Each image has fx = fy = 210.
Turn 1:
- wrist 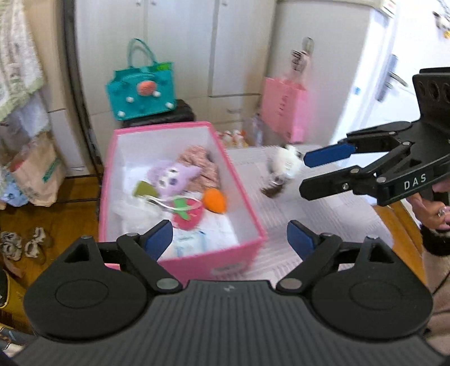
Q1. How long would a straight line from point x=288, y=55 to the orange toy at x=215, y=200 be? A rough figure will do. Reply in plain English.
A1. Roughly 963 mm.

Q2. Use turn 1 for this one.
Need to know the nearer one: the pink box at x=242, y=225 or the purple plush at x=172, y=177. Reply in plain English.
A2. The pink box is closer to the camera.

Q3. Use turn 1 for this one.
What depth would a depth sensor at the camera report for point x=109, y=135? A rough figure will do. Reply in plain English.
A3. About 1062 mm.

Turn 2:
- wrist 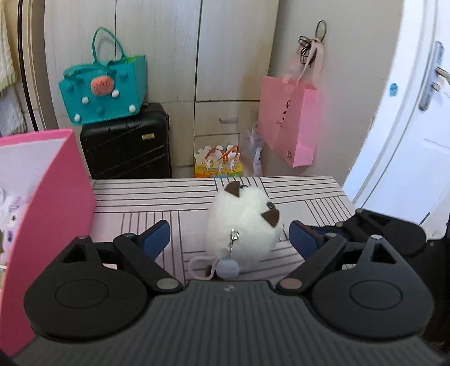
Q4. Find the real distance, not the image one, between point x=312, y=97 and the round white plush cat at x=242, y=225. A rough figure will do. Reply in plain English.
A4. Around 532 mm, point to point.

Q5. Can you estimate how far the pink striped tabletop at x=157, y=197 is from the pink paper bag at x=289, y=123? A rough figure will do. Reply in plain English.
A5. It comes to 527 mm.

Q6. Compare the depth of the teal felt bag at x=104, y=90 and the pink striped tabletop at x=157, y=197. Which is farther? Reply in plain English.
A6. The teal felt bag, by depth.

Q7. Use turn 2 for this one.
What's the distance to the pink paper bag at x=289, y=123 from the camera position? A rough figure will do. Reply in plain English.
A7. I'd say 659 mm.

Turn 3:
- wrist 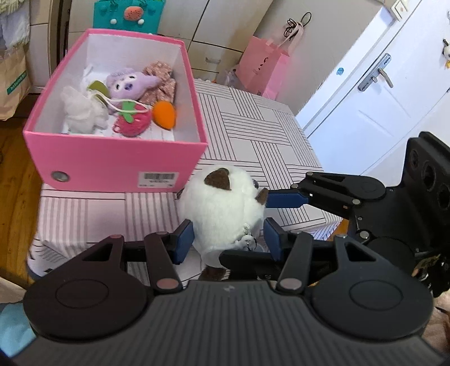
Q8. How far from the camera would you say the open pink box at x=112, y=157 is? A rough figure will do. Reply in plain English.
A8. That's 195 mm.

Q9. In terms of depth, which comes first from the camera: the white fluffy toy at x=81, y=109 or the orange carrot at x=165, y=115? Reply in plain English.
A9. Going with the white fluffy toy.

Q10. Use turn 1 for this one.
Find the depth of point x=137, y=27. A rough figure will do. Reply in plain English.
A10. That's 747 mm.

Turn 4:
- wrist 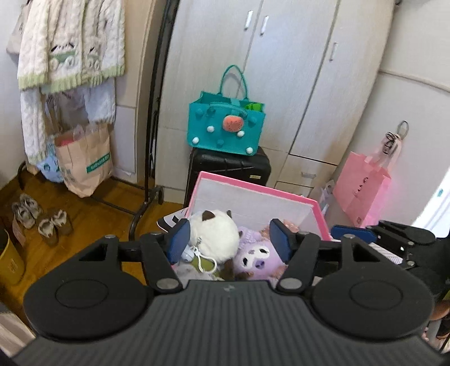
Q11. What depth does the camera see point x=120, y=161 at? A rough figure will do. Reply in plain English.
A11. Maybe 1276 mm.

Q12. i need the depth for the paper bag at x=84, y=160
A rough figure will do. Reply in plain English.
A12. I'd estimate 876 mm.

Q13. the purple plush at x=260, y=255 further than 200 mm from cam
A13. yes

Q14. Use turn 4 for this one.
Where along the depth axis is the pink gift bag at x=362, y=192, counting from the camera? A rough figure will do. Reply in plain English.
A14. Its depth is about 794 mm.

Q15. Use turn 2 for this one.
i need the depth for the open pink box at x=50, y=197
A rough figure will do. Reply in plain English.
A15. Looks like 128 mm.

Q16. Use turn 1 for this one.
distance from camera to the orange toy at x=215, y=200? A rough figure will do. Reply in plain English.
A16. The depth is 391 mm.

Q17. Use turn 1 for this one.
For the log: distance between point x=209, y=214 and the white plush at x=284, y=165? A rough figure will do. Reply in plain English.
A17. That's roughly 198 mm.

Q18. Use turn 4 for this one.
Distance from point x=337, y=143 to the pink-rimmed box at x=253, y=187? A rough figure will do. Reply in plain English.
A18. Around 975 mm, point to point.

